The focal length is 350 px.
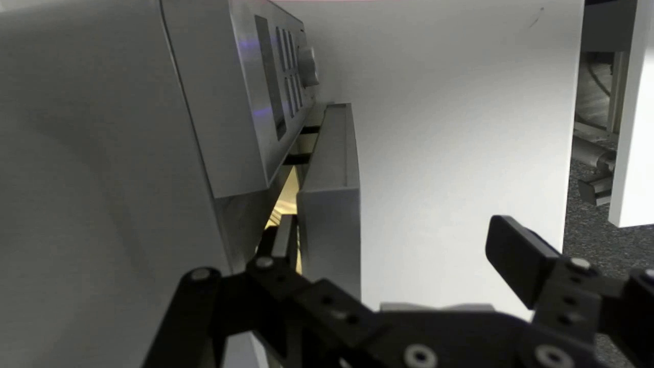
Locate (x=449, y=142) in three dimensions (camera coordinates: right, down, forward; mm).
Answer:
(140, -45, 385)

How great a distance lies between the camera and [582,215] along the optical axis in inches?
54.80

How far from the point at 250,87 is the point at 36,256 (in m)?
0.124

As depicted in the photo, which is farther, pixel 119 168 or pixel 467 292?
pixel 467 292

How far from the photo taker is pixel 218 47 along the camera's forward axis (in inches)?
4.80

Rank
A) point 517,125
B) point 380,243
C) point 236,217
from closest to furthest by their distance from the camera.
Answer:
point 236,217
point 517,125
point 380,243

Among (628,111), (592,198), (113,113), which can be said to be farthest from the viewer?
(592,198)

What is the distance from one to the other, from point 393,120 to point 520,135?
138mm

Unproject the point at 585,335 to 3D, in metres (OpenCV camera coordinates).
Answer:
(0.059, 0.034, 0.078)

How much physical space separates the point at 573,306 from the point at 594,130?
3.466ft

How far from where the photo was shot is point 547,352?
7.0 centimetres

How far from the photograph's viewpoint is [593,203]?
619mm

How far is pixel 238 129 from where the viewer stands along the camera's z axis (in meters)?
0.132

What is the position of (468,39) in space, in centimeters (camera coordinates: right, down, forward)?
(14.6, -14.3, 34.7)

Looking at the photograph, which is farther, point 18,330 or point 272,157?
point 18,330

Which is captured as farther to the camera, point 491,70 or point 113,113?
point 491,70

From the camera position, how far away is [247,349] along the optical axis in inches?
7.11

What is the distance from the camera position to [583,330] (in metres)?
0.079

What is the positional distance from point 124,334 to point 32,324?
0.045m

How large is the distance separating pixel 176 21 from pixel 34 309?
15.3 centimetres

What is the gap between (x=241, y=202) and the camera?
0.567 ft

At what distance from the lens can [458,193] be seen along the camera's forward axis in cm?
40.6

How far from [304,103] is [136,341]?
18.9 cm
